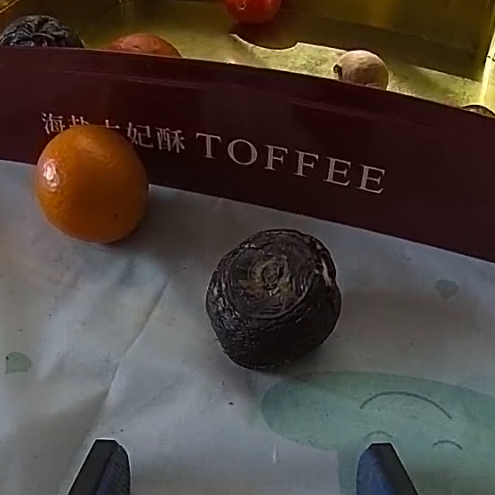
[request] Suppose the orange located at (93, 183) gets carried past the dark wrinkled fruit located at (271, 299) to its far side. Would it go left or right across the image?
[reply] Right.
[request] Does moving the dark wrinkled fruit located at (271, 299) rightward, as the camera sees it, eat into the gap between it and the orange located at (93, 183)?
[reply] No.
